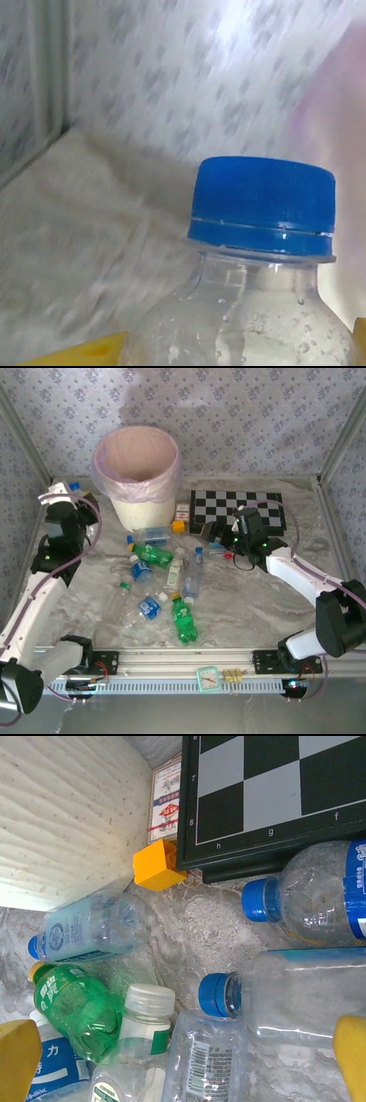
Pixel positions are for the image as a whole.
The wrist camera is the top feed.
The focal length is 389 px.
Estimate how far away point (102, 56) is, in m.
0.514
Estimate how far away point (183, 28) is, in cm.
46.3
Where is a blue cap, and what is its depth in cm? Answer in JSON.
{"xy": [261, 203], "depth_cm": 7.5}
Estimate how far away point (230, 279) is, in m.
0.078
